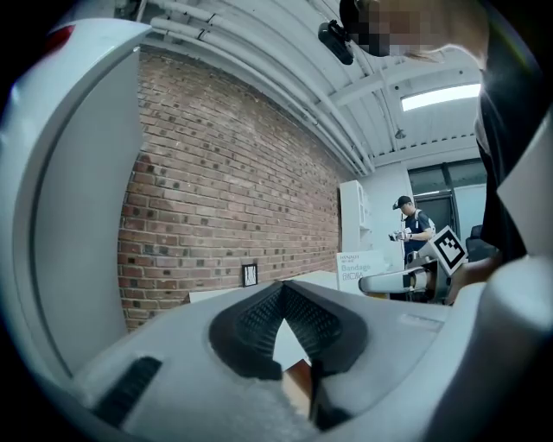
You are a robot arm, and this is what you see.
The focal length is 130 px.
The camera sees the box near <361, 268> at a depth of 0.19 m.
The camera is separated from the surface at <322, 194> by 1.59 m.
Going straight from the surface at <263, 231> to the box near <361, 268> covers 0.81 m.
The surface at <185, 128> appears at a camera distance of 0.61 m.
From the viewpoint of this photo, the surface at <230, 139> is 0.82 m away.
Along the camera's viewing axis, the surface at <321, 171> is 1.66 m out.
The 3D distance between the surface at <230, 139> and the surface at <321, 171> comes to 1.24 m.
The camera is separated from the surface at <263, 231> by 0.96 m.
